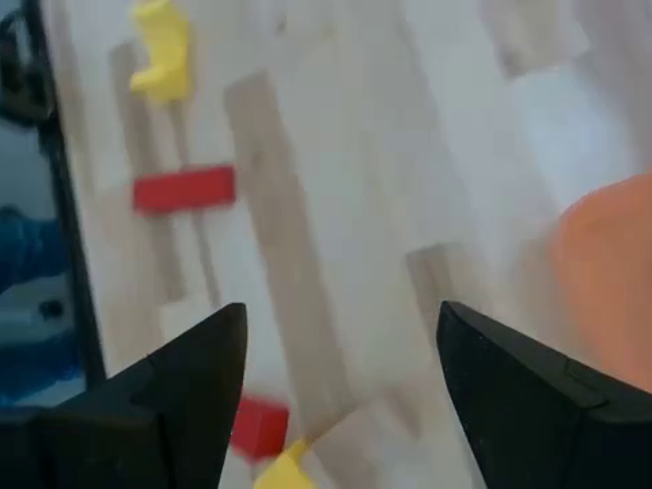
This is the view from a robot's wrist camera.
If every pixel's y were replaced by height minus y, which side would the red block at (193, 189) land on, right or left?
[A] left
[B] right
[A]
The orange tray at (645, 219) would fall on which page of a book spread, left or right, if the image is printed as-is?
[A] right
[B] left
[A]
